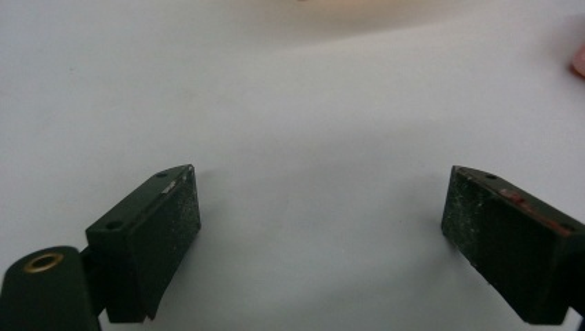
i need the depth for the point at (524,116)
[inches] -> Somewhere near 5 inches.
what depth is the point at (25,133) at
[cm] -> The depth is 11 centimetres.
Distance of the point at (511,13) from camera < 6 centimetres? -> No.
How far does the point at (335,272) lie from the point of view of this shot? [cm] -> 9 centimetres from the camera.
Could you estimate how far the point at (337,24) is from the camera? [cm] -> Approximately 15 centimetres.
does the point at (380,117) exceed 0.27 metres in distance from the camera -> No.
